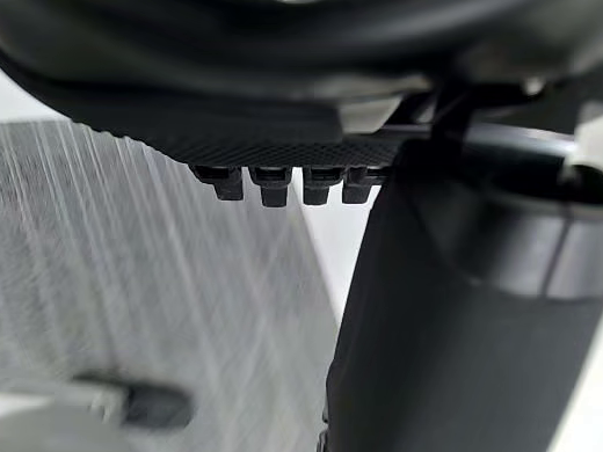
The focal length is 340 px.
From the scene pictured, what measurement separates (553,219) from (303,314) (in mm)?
674

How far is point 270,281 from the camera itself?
67.9 centimetres

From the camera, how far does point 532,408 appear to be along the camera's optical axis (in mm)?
48

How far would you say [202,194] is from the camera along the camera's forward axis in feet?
2.194

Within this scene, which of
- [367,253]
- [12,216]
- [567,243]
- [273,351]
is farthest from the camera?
[273,351]

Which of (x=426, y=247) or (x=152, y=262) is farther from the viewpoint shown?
(x=152, y=262)

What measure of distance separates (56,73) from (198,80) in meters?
0.023

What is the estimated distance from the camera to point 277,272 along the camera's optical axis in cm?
69.1

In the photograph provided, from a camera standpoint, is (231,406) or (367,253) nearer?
(367,253)

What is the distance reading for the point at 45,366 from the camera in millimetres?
484

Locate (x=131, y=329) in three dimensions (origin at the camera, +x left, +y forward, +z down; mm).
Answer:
(277, 546, 170)

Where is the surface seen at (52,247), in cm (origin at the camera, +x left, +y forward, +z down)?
(39.0, 53.2, 3.4)

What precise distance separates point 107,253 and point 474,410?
2.040ft

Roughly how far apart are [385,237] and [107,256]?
60.9 cm

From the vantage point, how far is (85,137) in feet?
1.982

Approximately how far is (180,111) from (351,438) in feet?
0.205

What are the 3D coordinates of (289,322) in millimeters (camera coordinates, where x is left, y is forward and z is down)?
(23, 672, 193)

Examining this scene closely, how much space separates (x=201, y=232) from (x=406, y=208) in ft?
2.054

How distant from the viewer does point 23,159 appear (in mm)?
552

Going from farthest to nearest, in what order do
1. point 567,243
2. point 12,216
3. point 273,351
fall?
point 273,351 → point 12,216 → point 567,243

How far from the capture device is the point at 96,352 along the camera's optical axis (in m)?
0.515

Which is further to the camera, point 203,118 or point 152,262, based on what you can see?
point 152,262

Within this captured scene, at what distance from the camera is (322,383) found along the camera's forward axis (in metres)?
0.667
